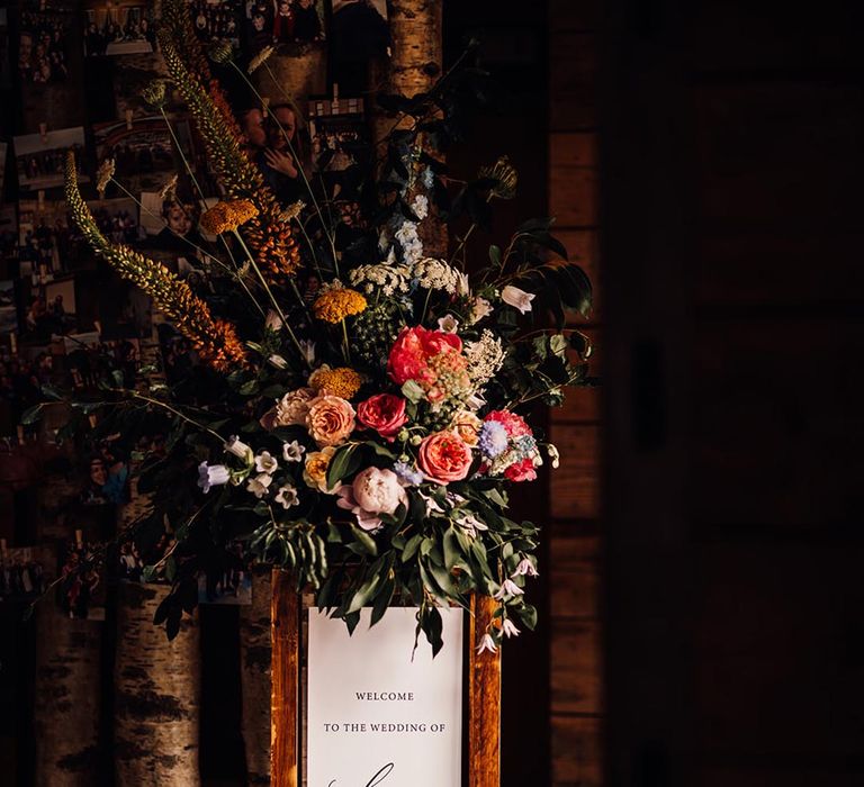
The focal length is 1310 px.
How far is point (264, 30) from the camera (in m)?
2.242
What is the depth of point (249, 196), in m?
1.774
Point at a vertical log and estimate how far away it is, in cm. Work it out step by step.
Pixel: (255, 678)
Edges: (255, 568), (255, 784)
Apparent size = 784 - 568 = 216 px
True size: about 36.8 cm
Depth = focal length * true size / apparent size = 1310 * 36.8 / 216 = 223.2 cm
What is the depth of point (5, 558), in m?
2.360
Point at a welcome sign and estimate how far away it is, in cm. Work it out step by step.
Pixel: (385, 702)
Edges: (385, 614), (387, 785)
Apparent size = sqrt((387 - 385)^2 + (785 - 614)^2) = 171 px
True size: about 23.4 cm
Depth = focal length * true size / apparent size = 1310 * 23.4 / 171 = 179.3 cm
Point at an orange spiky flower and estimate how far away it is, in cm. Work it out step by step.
Pixel: (160, 288)
Edges: (65, 189), (241, 364)
Apparent size = sqrt((241 - 65)^2 + (364 - 189)^2) = 248 px
True size: about 33.4 cm
Depth = focal length * true size / apparent size = 1310 * 33.4 / 248 = 176.4 cm
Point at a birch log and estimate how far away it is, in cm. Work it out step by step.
Pixel: (65, 694)
Edges: (52, 548), (70, 786)
Apparent size = sqrt((70 - 52)^2 + (786 - 548)^2) = 239 px
True size: about 42.1 cm
Depth = focal length * true size / apparent size = 1310 * 42.1 / 239 = 230.8 cm
